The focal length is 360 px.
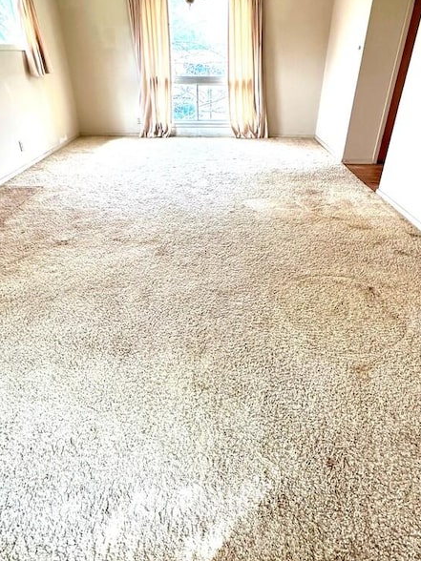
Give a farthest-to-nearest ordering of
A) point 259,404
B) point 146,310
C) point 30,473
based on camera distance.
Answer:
point 146,310 → point 259,404 → point 30,473

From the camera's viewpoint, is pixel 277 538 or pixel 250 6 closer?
pixel 277 538

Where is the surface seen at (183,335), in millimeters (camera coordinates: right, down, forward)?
(-132, 282, 1841)

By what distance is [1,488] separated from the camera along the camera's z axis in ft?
3.90

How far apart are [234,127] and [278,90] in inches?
34.2

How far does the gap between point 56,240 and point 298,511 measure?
2448 millimetres

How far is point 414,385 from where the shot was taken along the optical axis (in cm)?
151

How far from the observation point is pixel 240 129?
5917 mm

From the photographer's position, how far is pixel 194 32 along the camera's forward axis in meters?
5.50

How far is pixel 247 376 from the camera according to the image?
159cm

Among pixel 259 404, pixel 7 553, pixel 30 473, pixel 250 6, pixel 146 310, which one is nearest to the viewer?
pixel 7 553

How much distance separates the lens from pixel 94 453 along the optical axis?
1.29 metres

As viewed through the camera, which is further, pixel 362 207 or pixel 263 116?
pixel 263 116

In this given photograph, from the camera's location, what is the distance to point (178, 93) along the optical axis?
231 inches

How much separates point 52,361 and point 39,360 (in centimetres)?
6

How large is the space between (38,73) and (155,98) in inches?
68.7

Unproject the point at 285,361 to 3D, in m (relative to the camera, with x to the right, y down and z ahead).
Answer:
(0.35, 0.38, 1.66)

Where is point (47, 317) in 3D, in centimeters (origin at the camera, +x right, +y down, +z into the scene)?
(-87, 20, 199)

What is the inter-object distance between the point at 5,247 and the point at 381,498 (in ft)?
8.99

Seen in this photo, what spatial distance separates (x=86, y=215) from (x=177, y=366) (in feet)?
6.78

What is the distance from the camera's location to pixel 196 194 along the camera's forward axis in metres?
3.70

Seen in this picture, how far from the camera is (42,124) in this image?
481 centimetres
